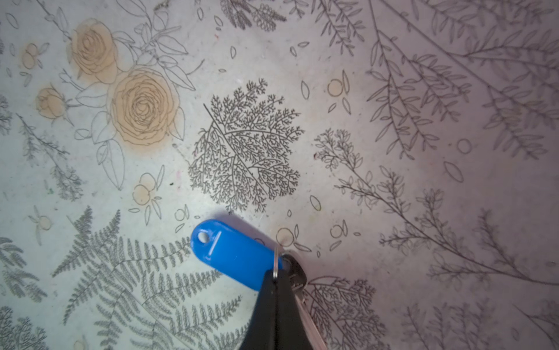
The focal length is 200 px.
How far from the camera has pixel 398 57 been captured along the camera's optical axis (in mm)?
88

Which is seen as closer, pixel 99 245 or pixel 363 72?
pixel 363 72

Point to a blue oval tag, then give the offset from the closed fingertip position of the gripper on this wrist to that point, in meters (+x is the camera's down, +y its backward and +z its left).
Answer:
(233, 254), offset (-0.010, -0.005, 0.021)

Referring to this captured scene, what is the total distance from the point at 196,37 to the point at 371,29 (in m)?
0.084

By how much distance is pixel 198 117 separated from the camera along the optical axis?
0.101m

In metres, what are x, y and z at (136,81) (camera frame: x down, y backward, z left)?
(-0.044, -0.104, 0.074)

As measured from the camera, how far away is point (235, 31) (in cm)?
9.6

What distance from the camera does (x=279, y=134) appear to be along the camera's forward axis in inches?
3.81

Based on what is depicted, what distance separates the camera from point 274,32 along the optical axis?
9.4cm

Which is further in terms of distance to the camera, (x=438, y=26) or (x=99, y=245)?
(x=99, y=245)

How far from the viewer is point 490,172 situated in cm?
8.7

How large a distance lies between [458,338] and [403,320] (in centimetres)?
2.6

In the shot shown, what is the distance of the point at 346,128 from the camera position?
0.305 feet

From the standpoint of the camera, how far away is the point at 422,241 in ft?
0.302

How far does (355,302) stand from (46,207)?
0.181 metres

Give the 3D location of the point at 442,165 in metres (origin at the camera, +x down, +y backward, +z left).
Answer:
(-0.002, -0.089, -0.076)

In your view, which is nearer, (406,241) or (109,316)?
(406,241)

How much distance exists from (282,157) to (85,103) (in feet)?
0.372
